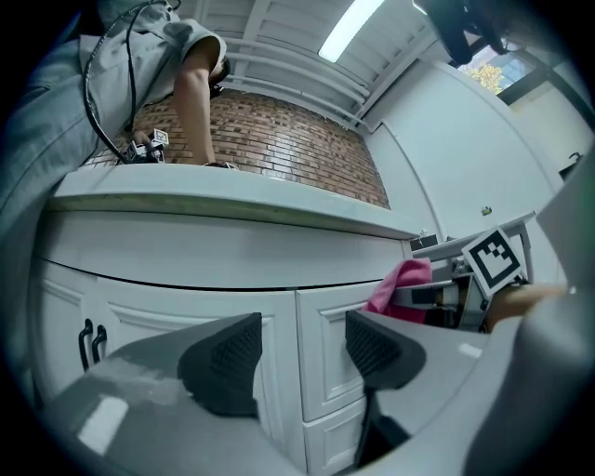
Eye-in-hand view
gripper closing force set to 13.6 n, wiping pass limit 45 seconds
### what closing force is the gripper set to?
it's set to 13.6 n.

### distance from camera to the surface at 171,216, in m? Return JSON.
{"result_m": 0.147}

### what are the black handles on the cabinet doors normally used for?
they're for pulling the cabinet doors open and shut.

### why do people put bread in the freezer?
freezing it keeps it from going stale or moldy for longer.

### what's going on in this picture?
a wide, round-edged view from a gripper shows a white counter with cabinets under it, a person leaning over the top, a brick wall behind, and another gripper-like device holding something pink on the right.

